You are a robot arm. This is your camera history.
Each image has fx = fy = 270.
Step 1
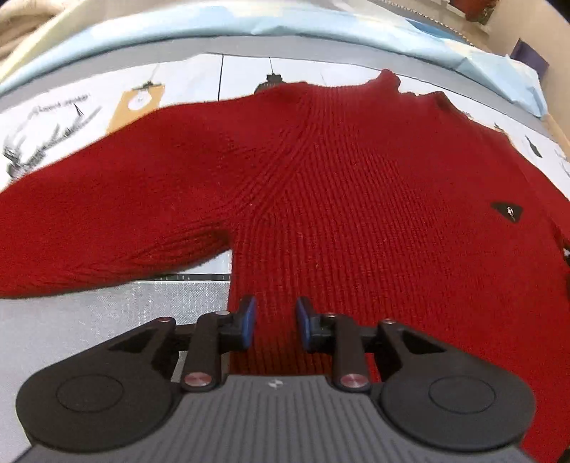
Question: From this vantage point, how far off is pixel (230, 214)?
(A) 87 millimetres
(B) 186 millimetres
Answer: (B) 186 millimetres

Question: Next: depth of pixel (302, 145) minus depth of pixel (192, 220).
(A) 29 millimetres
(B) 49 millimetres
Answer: (B) 49 millimetres

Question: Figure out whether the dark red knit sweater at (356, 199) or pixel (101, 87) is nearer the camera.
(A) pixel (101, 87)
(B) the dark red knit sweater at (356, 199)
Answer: (B) the dark red knit sweater at (356, 199)

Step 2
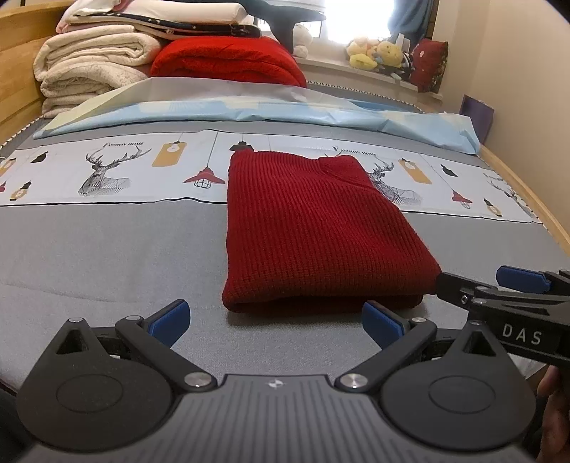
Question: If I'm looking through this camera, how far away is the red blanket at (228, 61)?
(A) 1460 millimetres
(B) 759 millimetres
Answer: (B) 759 millimetres

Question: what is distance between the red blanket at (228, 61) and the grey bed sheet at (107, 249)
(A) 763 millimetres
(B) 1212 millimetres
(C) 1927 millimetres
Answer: (A) 763 millimetres

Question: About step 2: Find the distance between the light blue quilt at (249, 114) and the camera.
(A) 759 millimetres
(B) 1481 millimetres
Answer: (A) 759 millimetres

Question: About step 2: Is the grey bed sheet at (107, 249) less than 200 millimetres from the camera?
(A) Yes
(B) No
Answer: (B) No

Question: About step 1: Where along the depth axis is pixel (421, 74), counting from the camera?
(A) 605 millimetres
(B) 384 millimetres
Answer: (B) 384 millimetres

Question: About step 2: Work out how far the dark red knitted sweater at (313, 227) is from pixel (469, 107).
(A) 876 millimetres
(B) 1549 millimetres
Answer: (B) 1549 millimetres

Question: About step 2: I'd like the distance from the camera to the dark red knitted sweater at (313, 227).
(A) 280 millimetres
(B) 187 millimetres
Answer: (A) 280 millimetres

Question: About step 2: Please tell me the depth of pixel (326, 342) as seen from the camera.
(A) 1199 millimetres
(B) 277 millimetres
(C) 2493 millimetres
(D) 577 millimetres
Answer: (B) 277 millimetres

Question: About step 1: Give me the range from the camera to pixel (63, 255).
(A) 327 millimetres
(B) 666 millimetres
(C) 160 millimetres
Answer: (C) 160 millimetres

